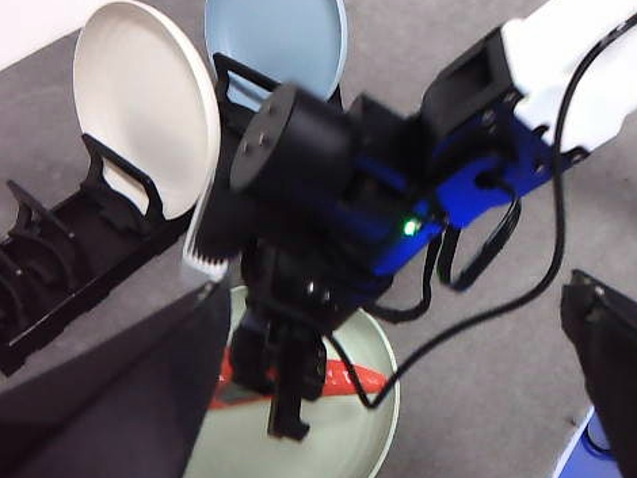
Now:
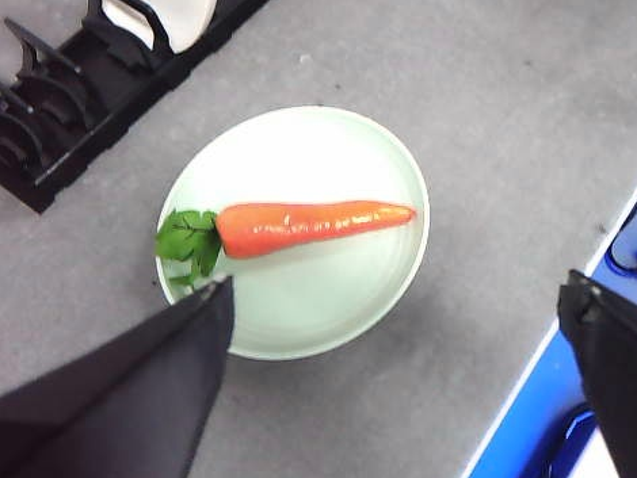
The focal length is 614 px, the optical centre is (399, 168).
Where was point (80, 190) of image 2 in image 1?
[52, 353]
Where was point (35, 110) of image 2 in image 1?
[22, 270]
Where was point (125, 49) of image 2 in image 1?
[118, 212]
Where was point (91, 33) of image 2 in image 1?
[87, 195]
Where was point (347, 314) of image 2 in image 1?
out of view
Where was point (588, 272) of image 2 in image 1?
[559, 468]
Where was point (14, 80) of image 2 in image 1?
[4, 237]
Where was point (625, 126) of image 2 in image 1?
hidden
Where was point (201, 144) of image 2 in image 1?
hidden
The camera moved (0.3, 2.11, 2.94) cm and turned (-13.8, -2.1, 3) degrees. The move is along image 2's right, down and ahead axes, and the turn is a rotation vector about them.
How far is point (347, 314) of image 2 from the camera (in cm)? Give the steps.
Same point in image 1: out of view, so can't triangulate
Depth: about 42.7 cm
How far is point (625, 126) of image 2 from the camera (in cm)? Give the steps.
Same point in image 1: hidden, so can't triangulate
Depth: about 48.7 cm
